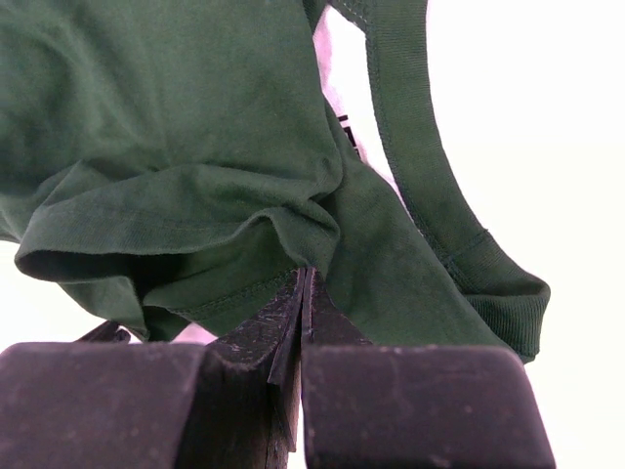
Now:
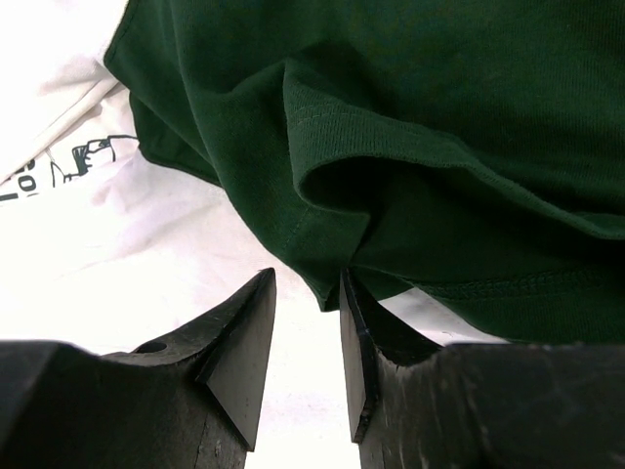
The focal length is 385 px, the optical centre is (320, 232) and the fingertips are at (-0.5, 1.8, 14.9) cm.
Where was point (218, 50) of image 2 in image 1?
[14, 151]
